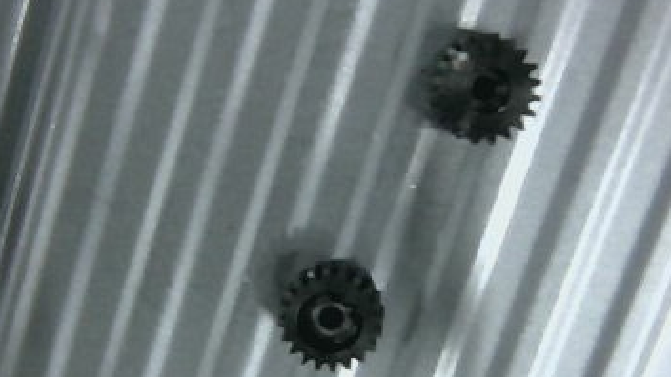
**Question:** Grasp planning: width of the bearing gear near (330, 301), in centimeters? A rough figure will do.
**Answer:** It's about 2 cm across.

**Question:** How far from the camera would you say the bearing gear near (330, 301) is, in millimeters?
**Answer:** Looks like 180 mm.

